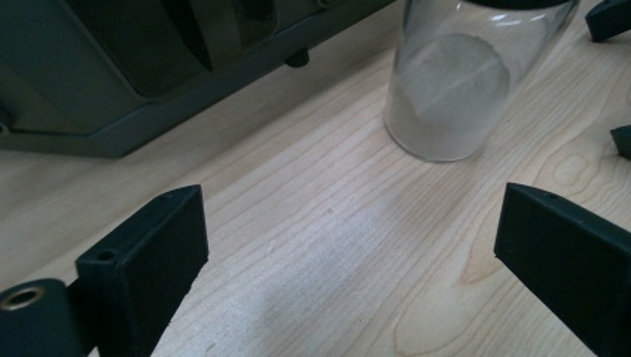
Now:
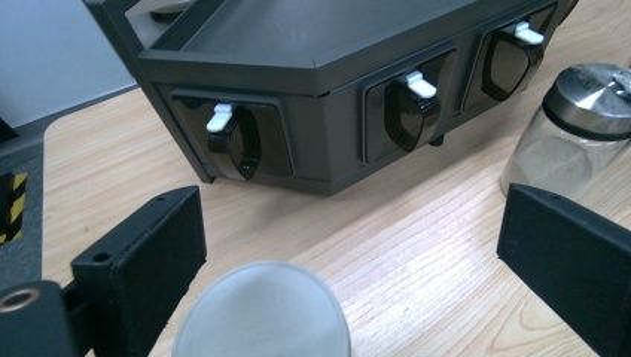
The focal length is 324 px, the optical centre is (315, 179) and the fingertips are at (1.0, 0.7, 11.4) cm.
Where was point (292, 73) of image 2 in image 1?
out of view
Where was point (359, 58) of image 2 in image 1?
out of view
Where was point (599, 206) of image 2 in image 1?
[519, 139]
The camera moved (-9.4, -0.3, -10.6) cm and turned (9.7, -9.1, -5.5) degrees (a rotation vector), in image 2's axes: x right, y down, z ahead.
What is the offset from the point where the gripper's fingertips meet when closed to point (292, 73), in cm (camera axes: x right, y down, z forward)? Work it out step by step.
In image 1: out of view, so can't triangulate
Depth by eye ≈ 19.8 cm
Right of the camera = (x - centre x) × depth / focal length = (292 - 315) × 19.8 / 324 = -1.4 cm
Down from the camera = (y - centre y) × depth / focal length = (73 - 179) × 19.8 / 324 = -6.5 cm
From the fingertips = (right, down, depth) - fingertips = (-1.4, -6.5, 19.8) - (1.0, 0.7, 11.4) = (-2.4, -7.2, 8.4) cm
Between the fingers? no
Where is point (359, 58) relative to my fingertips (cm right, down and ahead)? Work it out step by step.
In image 1: out of view, so can't triangulate
Depth by eye ≈ 20.3 cm
Right of the camera = (x - centre x) × depth / focal length = (359 - 315) × 20.3 / 324 = 2.8 cm
Down from the camera = (y - centre y) × depth / focal length = (58 - 179) × 20.3 / 324 = -7.6 cm
From the fingertips = (right, down, depth) - fingertips = (2.8, -7.6, 20.3) - (1.0, 0.7, 11.4) = (1.8, -8.3, 8.9) cm
Between the fingers? no
